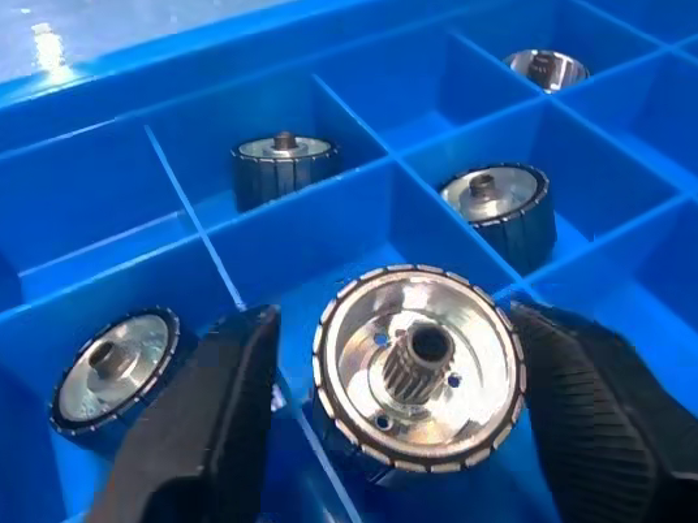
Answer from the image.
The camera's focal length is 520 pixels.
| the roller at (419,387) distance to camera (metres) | 0.09 |
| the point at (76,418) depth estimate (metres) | 0.11 |
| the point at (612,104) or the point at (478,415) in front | point at (478,415) |
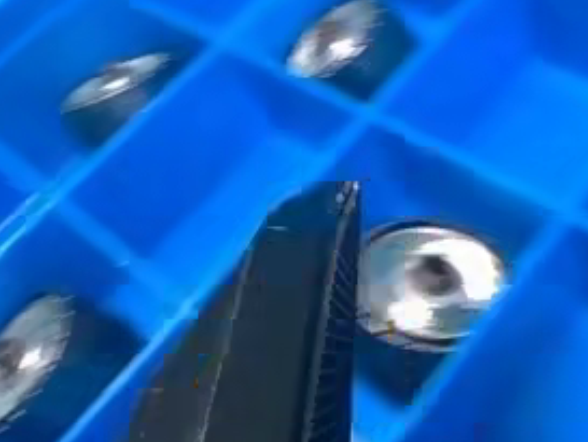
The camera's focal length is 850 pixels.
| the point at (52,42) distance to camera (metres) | 0.24 |
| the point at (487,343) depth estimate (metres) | 0.15 |
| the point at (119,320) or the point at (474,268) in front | point at (474,268) |
